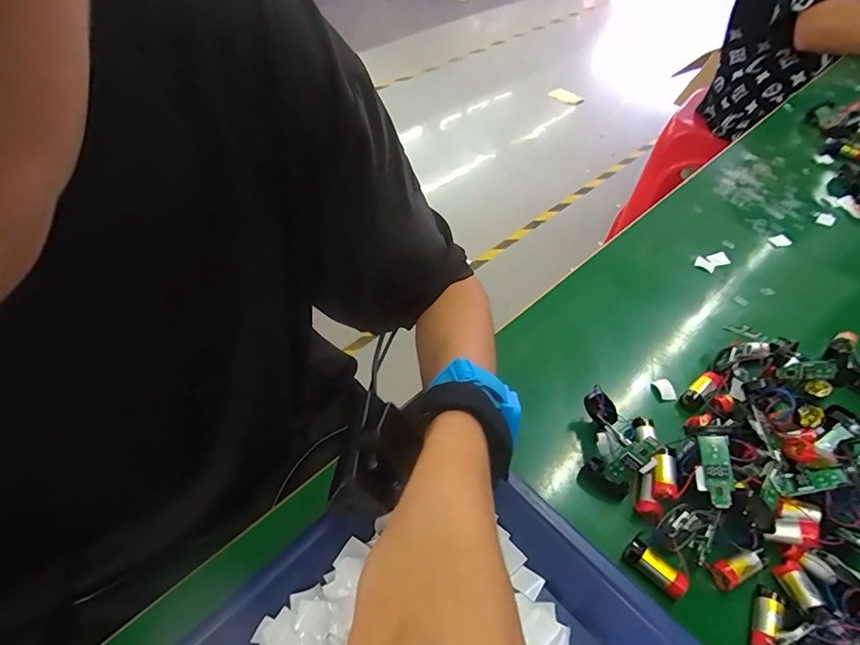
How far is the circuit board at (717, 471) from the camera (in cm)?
29.6
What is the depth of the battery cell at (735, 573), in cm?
29.3
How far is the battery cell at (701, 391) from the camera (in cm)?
37.3
